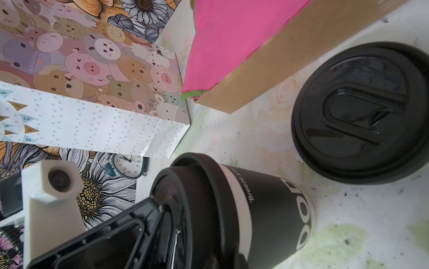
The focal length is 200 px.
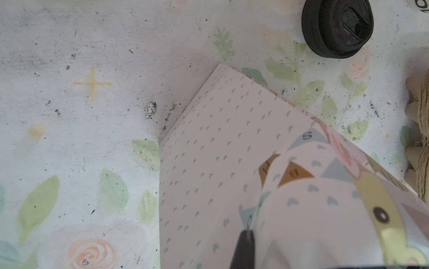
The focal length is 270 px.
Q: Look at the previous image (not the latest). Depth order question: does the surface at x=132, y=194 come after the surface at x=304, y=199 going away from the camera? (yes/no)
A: Yes.
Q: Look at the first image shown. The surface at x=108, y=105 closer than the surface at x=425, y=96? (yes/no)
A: No.
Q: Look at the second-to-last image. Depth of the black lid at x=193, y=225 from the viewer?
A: Close to 9 cm.
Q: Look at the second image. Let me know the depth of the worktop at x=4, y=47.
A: I'd estimate 26 cm.
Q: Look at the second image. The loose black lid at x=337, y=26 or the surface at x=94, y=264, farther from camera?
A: The farther one is the surface at x=94, y=264.
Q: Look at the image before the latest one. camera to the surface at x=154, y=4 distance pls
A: 54 cm.
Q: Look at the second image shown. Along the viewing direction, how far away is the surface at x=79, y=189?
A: Estimated at 31 cm.
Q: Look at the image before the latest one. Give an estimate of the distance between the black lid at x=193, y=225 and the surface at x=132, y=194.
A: Close to 61 cm.
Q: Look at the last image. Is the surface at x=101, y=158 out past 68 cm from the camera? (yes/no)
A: No.
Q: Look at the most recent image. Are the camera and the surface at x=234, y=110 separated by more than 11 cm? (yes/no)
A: Yes.
